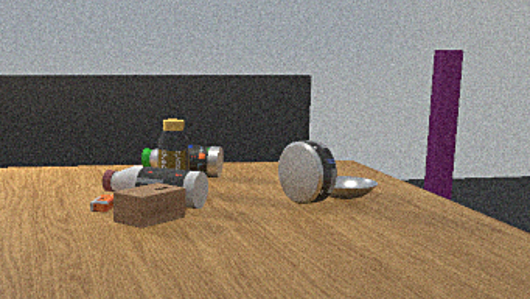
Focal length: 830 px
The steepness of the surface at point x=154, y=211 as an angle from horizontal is 90 deg.
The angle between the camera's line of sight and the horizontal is 8 deg.
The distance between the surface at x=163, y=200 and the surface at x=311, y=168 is 0.216 metres.
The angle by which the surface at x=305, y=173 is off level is 90 deg.
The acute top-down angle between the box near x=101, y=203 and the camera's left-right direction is 84 deg.
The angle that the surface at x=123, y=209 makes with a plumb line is 0 deg.
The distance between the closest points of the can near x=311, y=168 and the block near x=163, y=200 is 0.171 metres.
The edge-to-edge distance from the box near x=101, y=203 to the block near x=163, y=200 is 0.042 metres.
